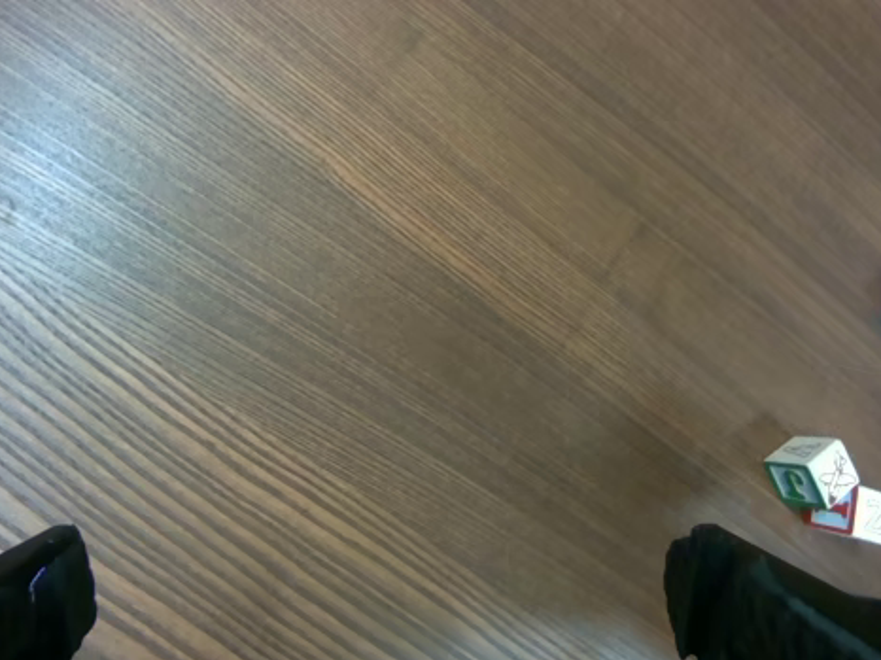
In the left-right direction, the airplane cube at column 810, row 466 is displaced from the claw by 23.7 centimeters to the right.
Ignoring sideways offset, the airplane cube at column 810, row 466 is ahead of the fingertips along the approach axis by 20.7 centimeters.
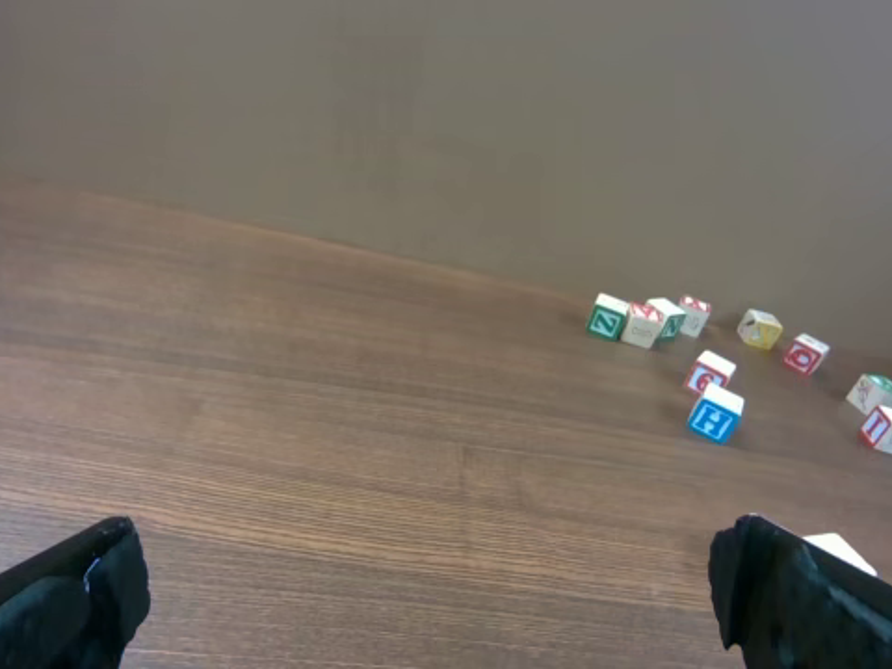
In the left-right direction, the airplane cube at column 716, row 417 is displaced from the claw by 21.1 centimeters to the right.
Ignoring sideways offset, the airplane cube at column 716, row 417 is ahead of the fingertips along the approach axis by 31.4 centimeters.
